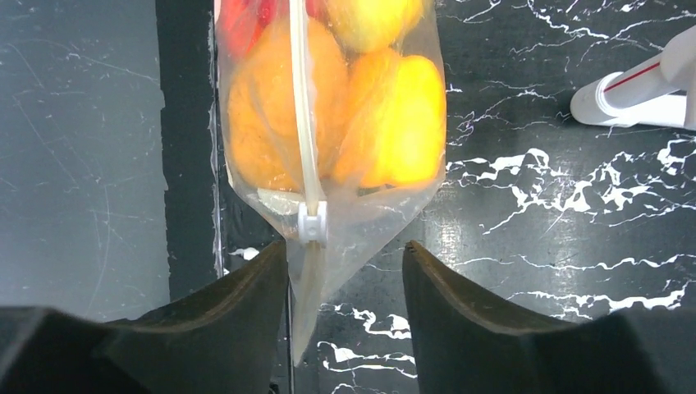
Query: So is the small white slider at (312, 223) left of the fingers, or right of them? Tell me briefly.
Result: My answer: left.
